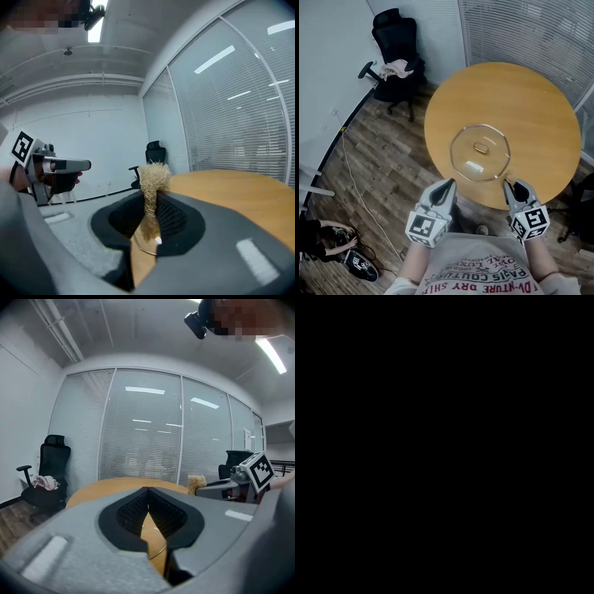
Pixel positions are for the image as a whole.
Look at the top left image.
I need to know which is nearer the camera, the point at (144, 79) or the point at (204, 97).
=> The point at (204, 97).
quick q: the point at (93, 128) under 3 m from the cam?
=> Yes.
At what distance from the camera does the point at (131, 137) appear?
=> 2.20 m.
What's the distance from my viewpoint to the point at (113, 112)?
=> 2.06 m.
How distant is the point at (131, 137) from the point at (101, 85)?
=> 1.75 m.
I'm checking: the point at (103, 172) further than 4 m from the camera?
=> No.
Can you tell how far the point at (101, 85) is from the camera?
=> 1.98 m.
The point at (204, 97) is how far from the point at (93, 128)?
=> 2.20 m.
